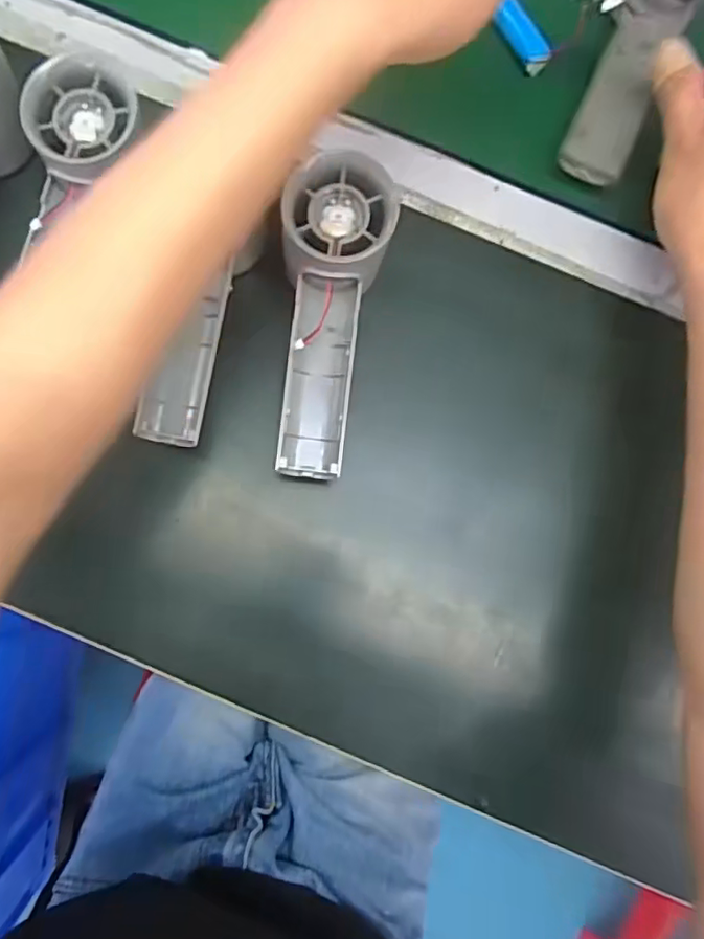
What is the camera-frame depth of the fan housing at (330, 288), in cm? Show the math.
Edges: (355, 150), (280, 475)
Actual span parallel to the image plane ≈ 17.4 cm
Span in pixels = √((355 − 280)² + (475 − 150)²) = 334 px
Focal length ≈ 590 px
Depth = focal length × actual span / span in pixels = 590 × 17.4 / 334 = 30.7 cm
